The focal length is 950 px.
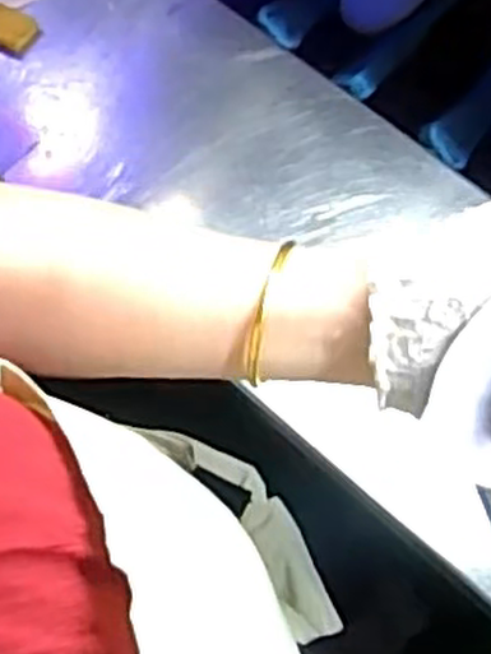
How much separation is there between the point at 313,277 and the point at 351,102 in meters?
0.435

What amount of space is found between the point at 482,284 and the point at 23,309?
0.575ft

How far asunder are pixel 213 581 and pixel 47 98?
0.589 meters

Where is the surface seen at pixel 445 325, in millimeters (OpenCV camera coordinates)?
(75, -1, 354)

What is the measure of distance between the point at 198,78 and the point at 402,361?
0.495 m

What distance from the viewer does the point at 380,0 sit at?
0.841 meters

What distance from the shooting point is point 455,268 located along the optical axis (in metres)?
0.354

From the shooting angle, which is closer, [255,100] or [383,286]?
[383,286]

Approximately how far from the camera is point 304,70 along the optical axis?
779mm

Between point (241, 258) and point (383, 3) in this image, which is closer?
point (241, 258)

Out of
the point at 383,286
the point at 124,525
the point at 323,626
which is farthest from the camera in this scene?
the point at 323,626

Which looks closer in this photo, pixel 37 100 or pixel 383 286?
pixel 383 286

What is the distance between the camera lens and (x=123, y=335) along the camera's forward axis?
0.382m

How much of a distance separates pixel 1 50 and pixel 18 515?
2.130 ft

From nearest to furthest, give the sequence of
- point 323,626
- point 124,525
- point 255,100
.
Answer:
point 124,525, point 323,626, point 255,100

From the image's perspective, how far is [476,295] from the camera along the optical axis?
1.156 ft

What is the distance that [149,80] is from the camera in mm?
804

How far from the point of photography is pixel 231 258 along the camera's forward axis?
1.261 feet

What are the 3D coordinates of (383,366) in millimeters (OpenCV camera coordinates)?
(53, 15, 366)

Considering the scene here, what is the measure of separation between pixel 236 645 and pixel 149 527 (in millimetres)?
51

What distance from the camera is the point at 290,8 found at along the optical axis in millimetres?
871

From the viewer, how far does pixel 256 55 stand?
0.794 meters

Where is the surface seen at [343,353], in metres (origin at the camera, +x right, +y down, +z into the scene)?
(0.039, 0.010, 0.376)
